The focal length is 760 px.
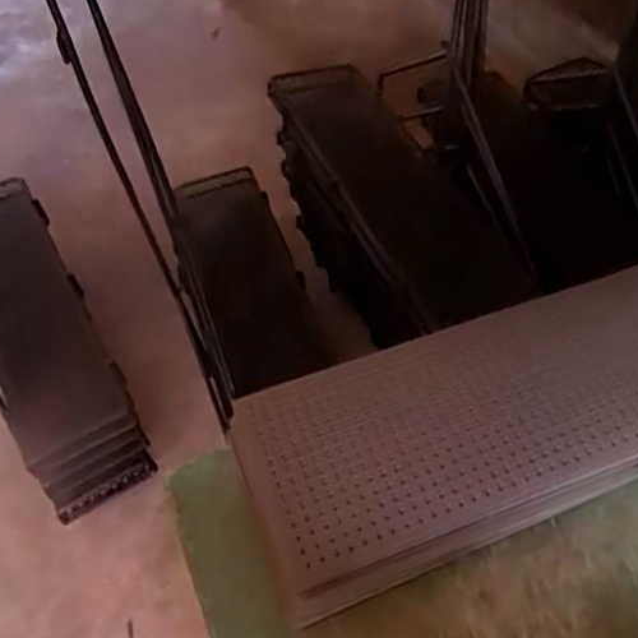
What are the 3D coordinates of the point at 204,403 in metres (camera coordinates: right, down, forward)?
(-0.197, 0.147, 1.334)

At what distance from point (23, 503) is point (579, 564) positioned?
0.908 meters

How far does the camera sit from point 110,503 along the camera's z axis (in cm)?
111.2

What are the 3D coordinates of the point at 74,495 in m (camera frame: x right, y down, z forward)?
(-0.337, 0.244, 1.073)

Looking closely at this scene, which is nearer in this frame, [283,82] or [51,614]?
[51,614]

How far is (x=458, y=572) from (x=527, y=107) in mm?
971

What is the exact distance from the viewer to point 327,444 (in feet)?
1.578

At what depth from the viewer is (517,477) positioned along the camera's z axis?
17.71 inches

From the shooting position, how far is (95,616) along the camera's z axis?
1.037 meters

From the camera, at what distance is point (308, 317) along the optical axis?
1.542 metres

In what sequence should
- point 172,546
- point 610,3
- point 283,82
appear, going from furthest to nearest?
point 610,3
point 283,82
point 172,546

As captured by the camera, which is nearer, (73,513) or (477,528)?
(477,528)

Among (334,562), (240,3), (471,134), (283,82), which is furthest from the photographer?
(240,3)

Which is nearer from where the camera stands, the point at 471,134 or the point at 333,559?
the point at 333,559

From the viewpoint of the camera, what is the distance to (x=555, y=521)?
46.4 centimetres

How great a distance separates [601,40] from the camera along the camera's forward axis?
5.407 feet

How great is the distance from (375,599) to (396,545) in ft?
0.116

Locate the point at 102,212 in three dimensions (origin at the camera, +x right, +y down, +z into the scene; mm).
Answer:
(-436, -216, 1554)

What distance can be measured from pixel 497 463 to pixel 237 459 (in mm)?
171

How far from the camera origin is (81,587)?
1.091 m

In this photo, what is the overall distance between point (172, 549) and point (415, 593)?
0.716 metres

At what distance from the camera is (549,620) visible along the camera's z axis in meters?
0.429

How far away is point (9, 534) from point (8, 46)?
1349 millimetres
